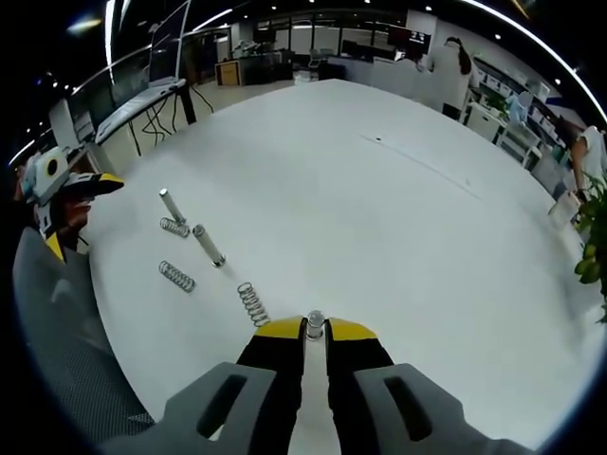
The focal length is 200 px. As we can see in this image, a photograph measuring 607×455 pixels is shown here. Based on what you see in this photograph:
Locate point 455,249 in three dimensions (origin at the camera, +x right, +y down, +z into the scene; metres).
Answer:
(0.197, 0.024, 0.223)

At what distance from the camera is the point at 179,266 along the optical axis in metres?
0.199

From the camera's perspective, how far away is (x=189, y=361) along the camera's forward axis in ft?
0.452

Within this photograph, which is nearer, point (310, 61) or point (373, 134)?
point (373, 134)

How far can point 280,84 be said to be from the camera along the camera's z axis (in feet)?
11.592

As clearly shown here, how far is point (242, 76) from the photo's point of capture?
11.286 feet

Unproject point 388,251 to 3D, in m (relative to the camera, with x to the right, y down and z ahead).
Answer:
(0.089, 0.023, 0.220)

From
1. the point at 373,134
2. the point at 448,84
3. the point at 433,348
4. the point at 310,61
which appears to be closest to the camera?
the point at 433,348

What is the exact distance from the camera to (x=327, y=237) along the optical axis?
231 millimetres

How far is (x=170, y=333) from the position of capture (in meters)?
0.152

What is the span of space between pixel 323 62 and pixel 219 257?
16.397 ft

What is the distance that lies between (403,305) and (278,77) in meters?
5.379

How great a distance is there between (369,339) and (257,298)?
132 mm

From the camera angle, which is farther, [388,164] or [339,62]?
[339,62]

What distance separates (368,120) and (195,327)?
0.559 metres

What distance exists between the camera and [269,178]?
292 mm

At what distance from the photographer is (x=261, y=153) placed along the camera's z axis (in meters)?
0.338
